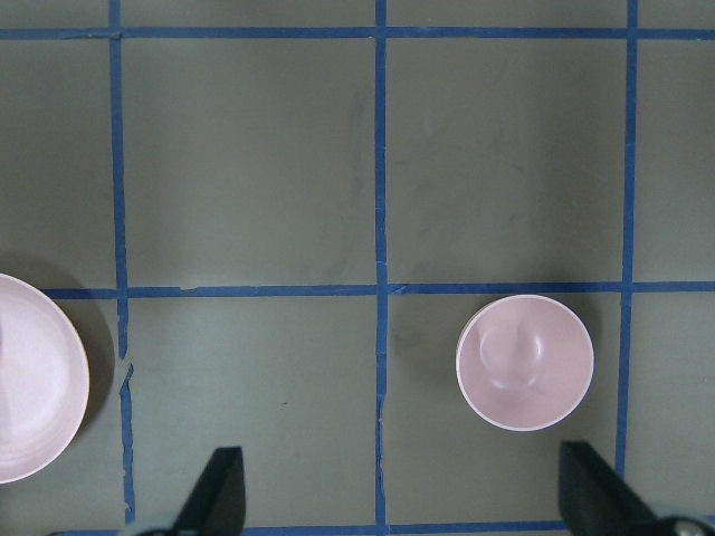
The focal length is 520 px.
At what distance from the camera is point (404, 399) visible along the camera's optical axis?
1.635 feet

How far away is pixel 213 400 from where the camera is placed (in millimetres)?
492

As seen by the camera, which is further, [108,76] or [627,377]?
[627,377]

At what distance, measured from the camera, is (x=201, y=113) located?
47.6cm

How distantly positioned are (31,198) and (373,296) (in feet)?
1.08

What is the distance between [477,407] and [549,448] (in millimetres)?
107

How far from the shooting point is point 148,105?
18.66 inches

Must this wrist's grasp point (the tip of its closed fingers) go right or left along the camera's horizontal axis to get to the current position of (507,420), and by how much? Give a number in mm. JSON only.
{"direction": "right", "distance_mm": 120}

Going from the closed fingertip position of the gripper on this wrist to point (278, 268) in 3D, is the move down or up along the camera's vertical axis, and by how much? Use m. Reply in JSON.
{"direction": "up", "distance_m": 0.059}

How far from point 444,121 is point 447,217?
8.9 cm

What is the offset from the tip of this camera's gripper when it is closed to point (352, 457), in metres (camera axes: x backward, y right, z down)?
(-0.339, -0.018, 0.123)

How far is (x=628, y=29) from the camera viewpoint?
48.0cm

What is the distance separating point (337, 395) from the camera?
495 mm

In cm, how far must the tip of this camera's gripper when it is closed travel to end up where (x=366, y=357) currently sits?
33.5

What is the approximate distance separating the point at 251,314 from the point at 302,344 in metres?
0.06

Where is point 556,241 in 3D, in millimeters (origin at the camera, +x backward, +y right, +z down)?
(-492, 188, -27)

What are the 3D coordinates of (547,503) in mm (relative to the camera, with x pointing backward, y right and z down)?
(-510, 186, 230)

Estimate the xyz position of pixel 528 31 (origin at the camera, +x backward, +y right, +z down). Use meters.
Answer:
(-0.478, 0.157, -0.220)

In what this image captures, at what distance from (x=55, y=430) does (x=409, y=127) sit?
43.1 cm

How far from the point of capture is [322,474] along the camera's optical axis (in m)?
0.50

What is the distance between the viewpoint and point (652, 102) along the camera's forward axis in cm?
48.4

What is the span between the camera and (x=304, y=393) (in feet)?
1.62

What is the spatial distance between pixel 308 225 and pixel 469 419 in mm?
243
